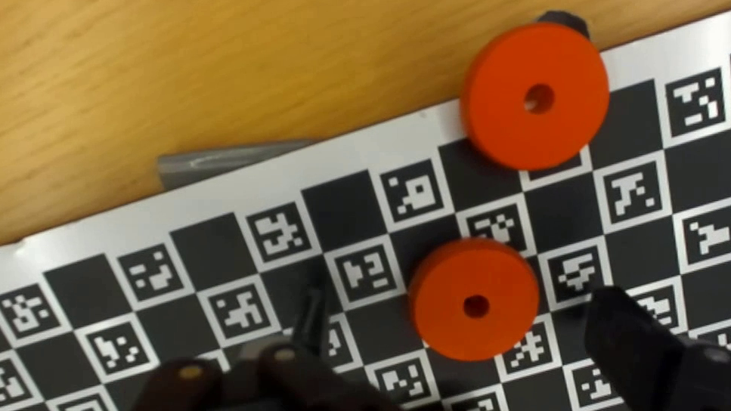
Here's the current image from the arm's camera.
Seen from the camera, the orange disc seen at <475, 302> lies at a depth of 0.163 m.
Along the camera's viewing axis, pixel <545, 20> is 0.155 m out.
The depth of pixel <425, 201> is 0.159 m.
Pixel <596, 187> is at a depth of 0.159 m.
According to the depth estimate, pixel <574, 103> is 0.142 m from the camera.
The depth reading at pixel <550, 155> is 0.145 m.
